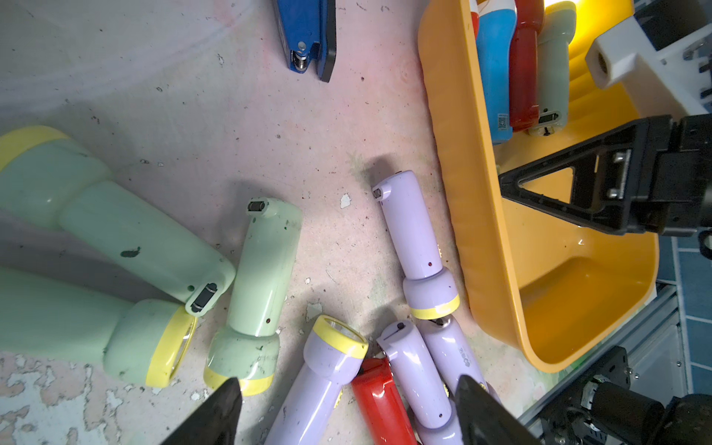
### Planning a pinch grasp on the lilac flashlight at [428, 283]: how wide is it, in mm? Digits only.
35

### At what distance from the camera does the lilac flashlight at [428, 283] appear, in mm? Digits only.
210

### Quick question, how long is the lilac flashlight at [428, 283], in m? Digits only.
0.117

